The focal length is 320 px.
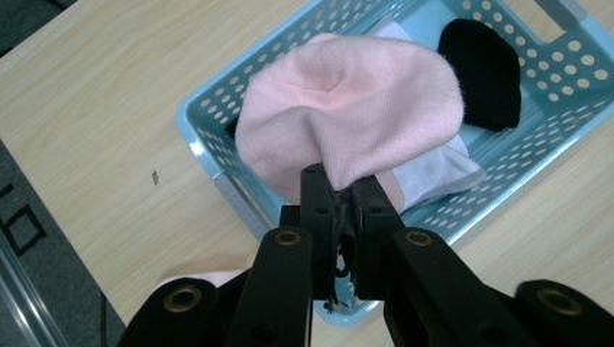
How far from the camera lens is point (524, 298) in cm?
5.7

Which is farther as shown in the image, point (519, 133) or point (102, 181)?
point (102, 181)

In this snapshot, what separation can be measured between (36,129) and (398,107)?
0.403 metres

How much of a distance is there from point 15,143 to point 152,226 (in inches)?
7.12

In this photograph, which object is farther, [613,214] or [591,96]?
[613,214]

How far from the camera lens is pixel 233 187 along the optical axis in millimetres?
236

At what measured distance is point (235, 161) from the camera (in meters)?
0.293

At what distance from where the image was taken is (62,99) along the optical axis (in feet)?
1.117

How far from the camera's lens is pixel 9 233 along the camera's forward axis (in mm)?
971

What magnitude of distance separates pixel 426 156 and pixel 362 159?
204 mm

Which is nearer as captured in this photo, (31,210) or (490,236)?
(490,236)

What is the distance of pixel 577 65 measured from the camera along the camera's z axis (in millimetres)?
257

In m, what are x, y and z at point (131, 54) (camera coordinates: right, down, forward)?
(-0.193, -0.131, 0.341)

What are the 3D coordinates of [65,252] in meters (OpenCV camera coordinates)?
(-0.741, 0.242, 0.958)

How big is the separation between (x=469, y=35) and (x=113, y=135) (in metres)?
0.379

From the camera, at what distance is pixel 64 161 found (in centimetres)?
33.3

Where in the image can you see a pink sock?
(348,123)

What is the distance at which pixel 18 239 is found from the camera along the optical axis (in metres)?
0.968
